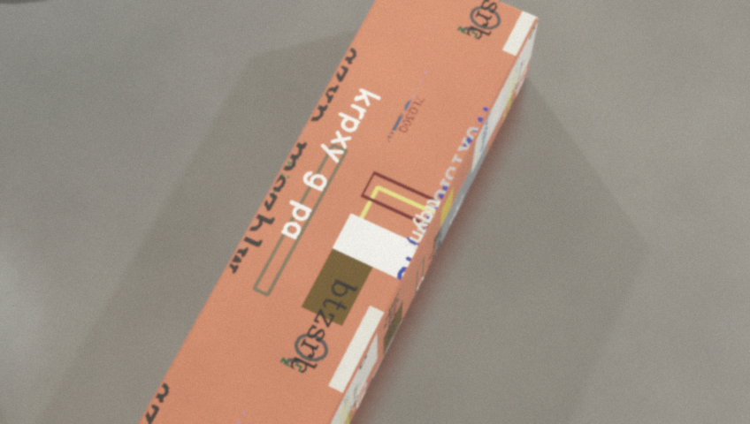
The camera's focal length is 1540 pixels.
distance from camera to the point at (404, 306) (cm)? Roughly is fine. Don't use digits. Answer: forty-six centimetres
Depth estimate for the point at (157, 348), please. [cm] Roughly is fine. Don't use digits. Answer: forty-seven centimetres
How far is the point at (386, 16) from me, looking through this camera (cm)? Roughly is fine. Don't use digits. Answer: forty-six centimetres
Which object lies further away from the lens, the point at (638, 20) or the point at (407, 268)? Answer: the point at (638, 20)
